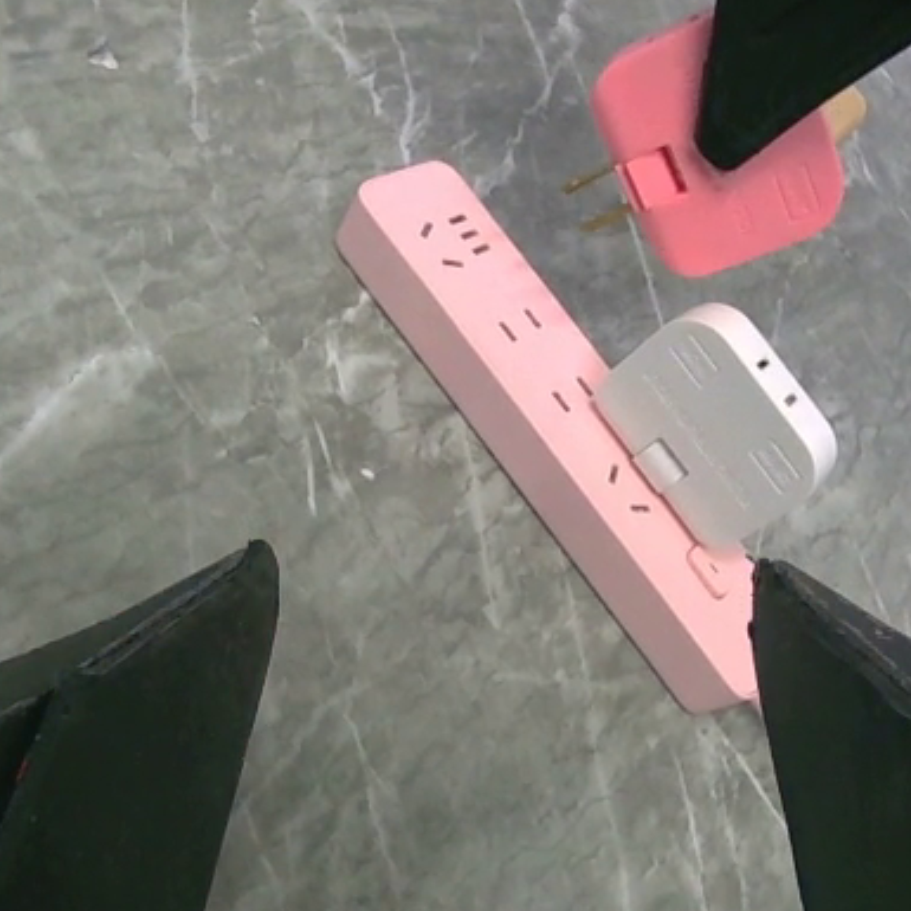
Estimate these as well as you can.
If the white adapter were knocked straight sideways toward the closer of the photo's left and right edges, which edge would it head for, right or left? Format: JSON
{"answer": "right"}

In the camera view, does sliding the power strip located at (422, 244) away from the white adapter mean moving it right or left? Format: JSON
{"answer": "left"}

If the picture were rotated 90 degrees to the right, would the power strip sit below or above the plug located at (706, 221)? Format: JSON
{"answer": "above"}

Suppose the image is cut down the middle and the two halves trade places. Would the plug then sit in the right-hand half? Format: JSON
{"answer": "no"}

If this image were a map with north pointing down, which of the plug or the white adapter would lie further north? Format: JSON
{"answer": "the white adapter"}

